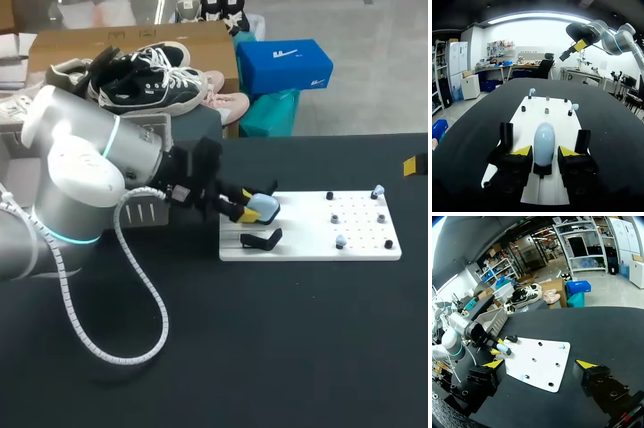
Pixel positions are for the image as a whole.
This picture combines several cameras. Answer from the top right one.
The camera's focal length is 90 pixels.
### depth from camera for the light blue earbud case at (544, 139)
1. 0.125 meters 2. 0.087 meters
2.

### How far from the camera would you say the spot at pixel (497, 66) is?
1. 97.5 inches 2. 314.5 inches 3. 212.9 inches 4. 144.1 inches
1.

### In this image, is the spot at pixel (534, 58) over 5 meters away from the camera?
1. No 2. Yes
1.

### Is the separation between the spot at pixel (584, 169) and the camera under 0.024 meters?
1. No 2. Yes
1.

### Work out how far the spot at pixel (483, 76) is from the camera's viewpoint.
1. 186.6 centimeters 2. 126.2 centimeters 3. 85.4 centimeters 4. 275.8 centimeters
4.

